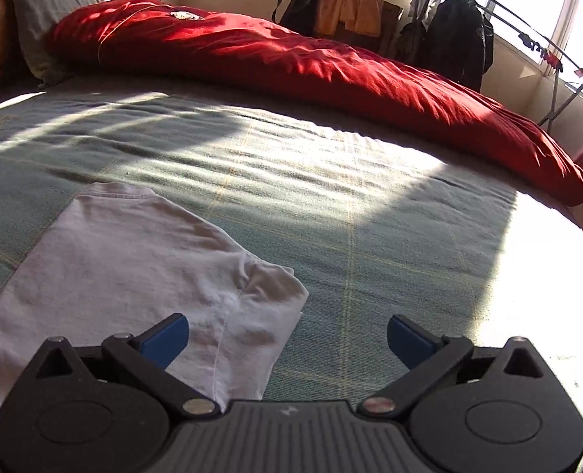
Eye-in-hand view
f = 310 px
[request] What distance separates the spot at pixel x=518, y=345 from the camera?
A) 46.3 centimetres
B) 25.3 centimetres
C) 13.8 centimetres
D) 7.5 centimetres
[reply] D)
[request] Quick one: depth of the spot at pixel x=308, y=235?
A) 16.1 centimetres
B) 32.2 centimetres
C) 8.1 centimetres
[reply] B)
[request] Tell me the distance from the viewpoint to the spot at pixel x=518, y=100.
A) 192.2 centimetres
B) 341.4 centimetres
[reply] A)
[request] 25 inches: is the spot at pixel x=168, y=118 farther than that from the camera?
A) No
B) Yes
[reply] A)
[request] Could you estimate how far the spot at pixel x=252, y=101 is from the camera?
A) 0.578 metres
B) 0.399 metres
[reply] A)
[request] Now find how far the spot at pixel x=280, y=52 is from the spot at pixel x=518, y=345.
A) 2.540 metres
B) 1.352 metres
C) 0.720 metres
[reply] C)
